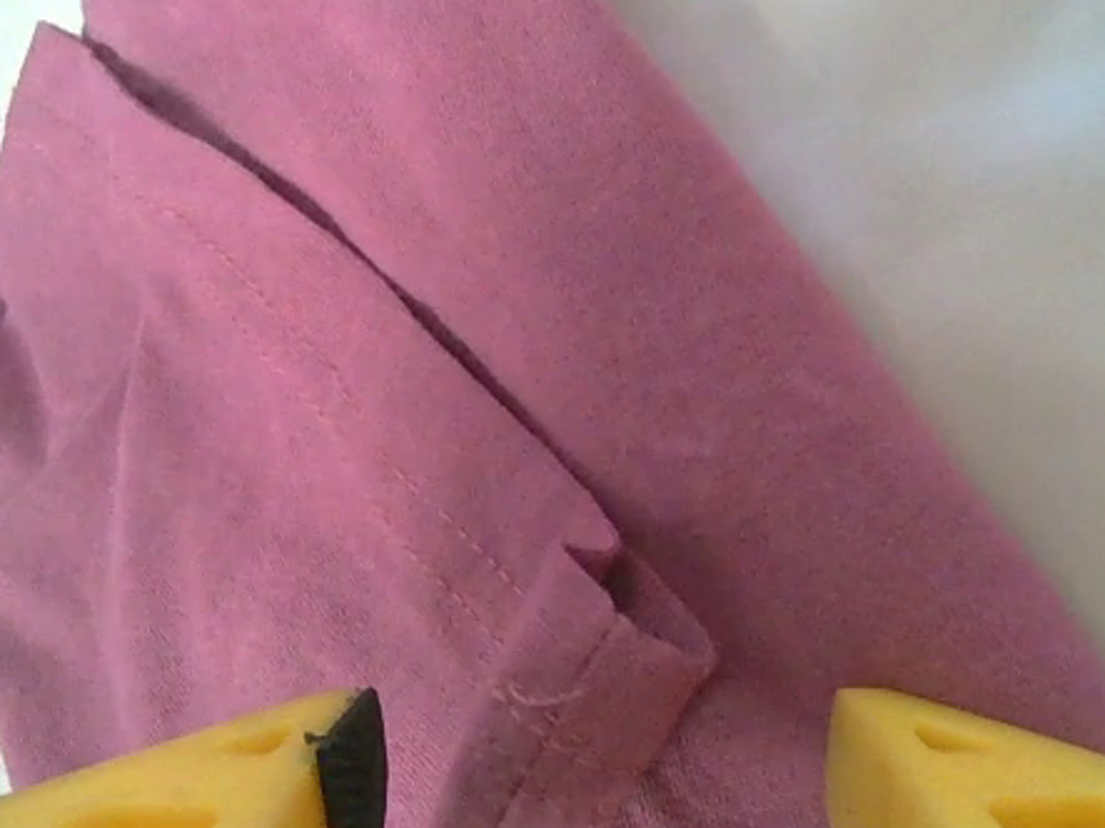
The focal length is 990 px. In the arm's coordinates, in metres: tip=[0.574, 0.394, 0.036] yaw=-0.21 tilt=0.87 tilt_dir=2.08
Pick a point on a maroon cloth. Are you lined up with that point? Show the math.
Maroon cloth: pixel (367, 345)
Going straight down, the gripper lands at: (675, 719)
Gap right in the image ≈ -0.049 m
Gap up in the image ≈ 0.045 m
Image right, in the arm's axes = (cos(yaw), sin(yaw)) = (cos(-0.21), sin(-0.21)) = (0.978, -0.208)
Image up, in the arm's axes = (-sin(yaw), cos(yaw)) = (0.208, 0.978)
Move = gap right × image right + gap up × image up = -0.049 × (0.978, -0.208) + 0.045 × (0.208, 0.978) = (-0.039, 0.054) m
New position = tip + move = (0.574, 0.394) + (-0.039, 0.054) = (0.535, 0.448) m
Length of the move = √((-0.039)² + 0.054²) = 0.067 m
Lined up (within 0.02 m)? 0.067 ≥ 0.02, so no
